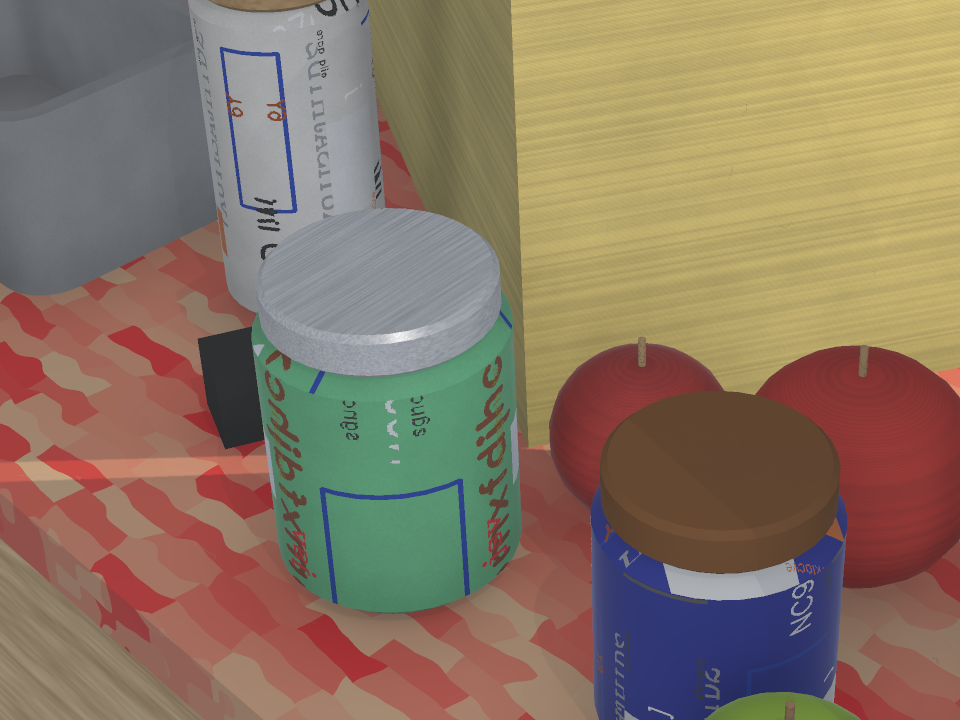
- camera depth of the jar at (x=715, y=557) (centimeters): 54.9
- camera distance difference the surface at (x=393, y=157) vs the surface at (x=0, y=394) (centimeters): 12.9
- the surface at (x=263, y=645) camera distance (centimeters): 65.7
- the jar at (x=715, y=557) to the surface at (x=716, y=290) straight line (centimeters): 18.2
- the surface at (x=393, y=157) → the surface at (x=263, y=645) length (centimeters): 30.4
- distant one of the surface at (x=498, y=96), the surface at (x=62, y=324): surface at (x=62, y=324)
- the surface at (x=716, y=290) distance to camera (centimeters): 71.4
